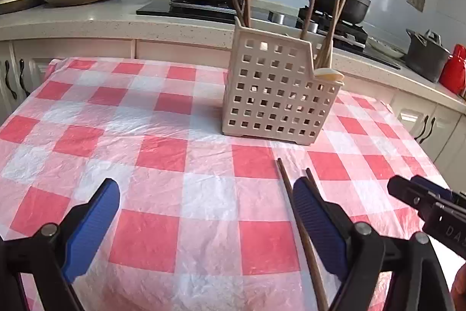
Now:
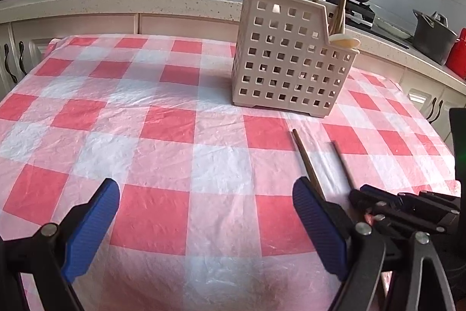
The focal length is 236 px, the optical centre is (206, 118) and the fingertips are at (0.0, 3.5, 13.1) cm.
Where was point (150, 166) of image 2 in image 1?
[144, 192]
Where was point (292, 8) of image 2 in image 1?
[278, 46]
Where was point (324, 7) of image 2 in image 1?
[309, 44]
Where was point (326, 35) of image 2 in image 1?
[311, 70]
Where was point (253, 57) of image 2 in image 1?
[241, 91]
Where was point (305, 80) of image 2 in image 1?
[291, 112]
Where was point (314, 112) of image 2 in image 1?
[299, 140]
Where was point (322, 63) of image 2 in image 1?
[307, 96]
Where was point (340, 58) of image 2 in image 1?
[325, 90]
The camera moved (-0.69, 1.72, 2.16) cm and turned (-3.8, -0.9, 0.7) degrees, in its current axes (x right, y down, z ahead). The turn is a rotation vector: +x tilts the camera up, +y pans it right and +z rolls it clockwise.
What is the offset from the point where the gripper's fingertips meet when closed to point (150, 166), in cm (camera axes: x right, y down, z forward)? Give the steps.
In image 1: (144, 192)
Lens distortion: too large to triangulate
Estimated depth ~ 20.8 cm
Right of the camera ~ -5.1 cm
Down from the camera ~ 4.4 cm
From the fingertips = (right, down, depth) - fingertips = (-5.1, 4.4, 20.8) - (0.0, 3.5, 13.1) = (-5.1, 0.9, 7.7) cm
Would the fingertips close on that exact spot? no
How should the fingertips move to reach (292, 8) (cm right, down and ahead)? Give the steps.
In image 1: (278, 46)
Lens distortion: too large to triangulate
Estimated depth ~ 21.8 cm
Right of the camera ~ 9.0 cm
Down from the camera ~ -11.5 cm
From the fingertips = (right, down, depth) - fingertips = (9.0, -11.5, 21.8) - (0.0, 3.5, 13.1) = (9.0, -15.0, 8.7) cm
Would the fingertips close on that exact spot? no
